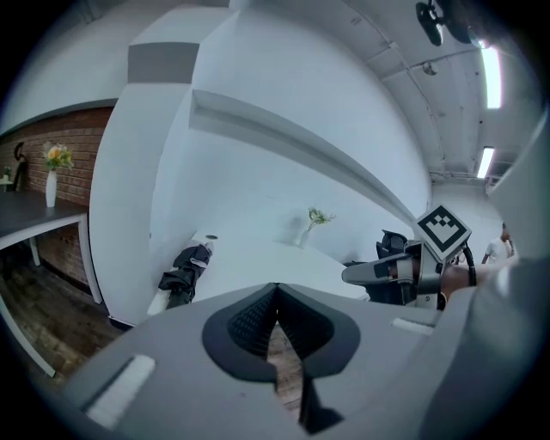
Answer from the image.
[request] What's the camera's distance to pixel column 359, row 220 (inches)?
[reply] The depth is 46.9 in.
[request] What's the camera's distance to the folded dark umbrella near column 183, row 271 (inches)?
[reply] The depth is 9.1 in.
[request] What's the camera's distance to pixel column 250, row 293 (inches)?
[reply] The depth is 3.4 in.
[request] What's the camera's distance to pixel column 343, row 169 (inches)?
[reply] The depth is 39.4 in.
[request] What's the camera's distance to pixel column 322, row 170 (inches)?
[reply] The depth is 36.5 in.
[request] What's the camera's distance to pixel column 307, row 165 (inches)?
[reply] The depth is 34.4 in.
